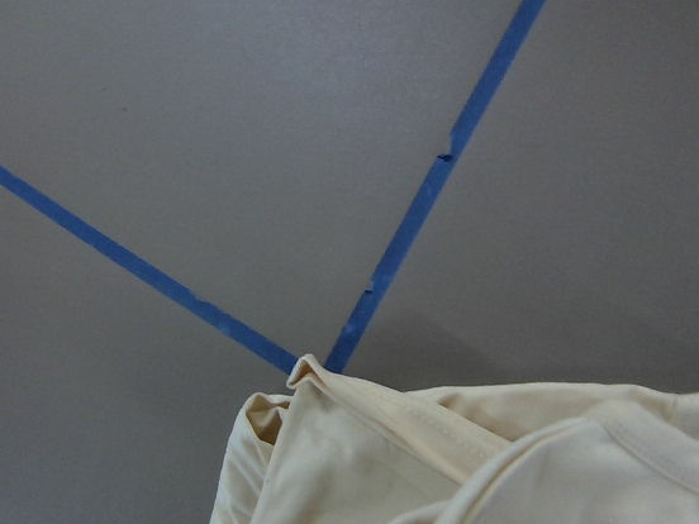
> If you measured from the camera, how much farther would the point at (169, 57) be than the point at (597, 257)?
approx. 3.5 inches
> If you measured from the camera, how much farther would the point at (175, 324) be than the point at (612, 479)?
approx. 4.6 inches
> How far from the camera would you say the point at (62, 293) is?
approx. 13.8 inches
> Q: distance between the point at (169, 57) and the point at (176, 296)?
approx. 5.5 inches
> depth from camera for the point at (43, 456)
approx. 13.5 inches
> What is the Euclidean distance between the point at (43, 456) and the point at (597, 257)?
approx. 12.6 inches
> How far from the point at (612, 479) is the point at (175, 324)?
approx. 8.9 inches
